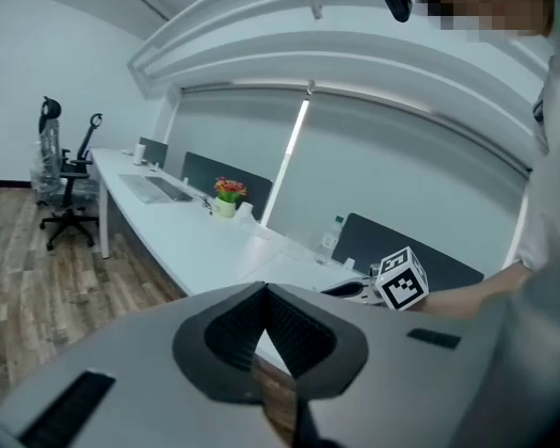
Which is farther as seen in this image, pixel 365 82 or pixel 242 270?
pixel 365 82

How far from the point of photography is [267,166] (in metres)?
1.15

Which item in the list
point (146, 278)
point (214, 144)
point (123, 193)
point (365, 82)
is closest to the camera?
point (123, 193)

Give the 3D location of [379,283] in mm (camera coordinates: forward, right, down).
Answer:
(228, 153, 94)

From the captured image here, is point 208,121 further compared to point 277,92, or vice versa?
point 208,121

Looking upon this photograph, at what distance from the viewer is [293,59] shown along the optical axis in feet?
2.50

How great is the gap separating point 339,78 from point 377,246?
1052mm

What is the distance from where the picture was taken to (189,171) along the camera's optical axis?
1.05 metres

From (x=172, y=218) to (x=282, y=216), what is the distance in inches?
29.10

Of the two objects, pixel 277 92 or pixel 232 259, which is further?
pixel 277 92

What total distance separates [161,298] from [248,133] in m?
1.44

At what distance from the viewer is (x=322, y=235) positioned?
104.9 cm

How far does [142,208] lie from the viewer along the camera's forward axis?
0.51 metres

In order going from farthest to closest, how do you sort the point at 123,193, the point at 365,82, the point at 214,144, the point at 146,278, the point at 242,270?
the point at 214,144 → the point at 146,278 → the point at 365,82 → the point at 123,193 → the point at 242,270

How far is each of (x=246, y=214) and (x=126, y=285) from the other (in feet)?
3.48

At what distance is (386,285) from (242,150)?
4.265ft

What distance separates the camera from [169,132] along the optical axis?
162.8 centimetres

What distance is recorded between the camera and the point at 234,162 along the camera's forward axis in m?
1.26

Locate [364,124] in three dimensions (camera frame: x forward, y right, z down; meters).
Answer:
(0.853, 0.548, -0.614)

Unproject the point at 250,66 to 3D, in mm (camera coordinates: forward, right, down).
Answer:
(931, -216, -1264)

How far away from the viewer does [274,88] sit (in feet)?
3.37

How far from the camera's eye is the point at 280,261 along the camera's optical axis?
58.7 centimetres

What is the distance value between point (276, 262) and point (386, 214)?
0.74 m
